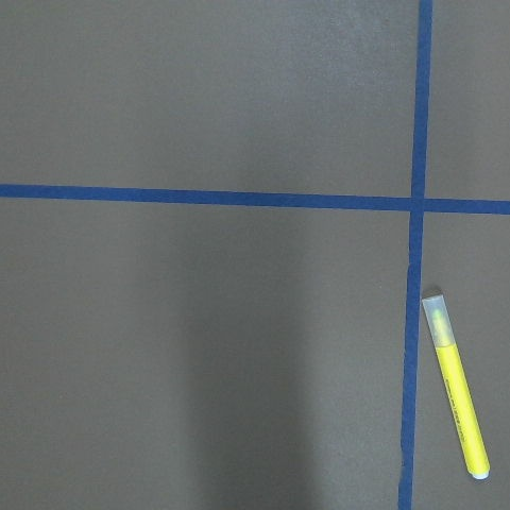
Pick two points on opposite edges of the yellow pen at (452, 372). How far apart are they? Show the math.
Real size: about 13.5 cm
Endpoints: (432, 297), (481, 478)
Size in pixels = sqrt((481 - 432)^2 + (478 - 297)^2) = 188 px
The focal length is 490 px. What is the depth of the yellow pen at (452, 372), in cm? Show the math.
Distance = focal length * real size / size in pixels = 490 * 13.5 / 188 = 35.2 cm
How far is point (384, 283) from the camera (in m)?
0.37
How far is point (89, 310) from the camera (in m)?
0.38
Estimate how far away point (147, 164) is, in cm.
37.6
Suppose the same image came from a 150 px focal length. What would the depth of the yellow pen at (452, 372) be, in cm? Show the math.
Distance = focal length * real size / size in pixels = 150 * 13.5 / 188 = 10.8 cm
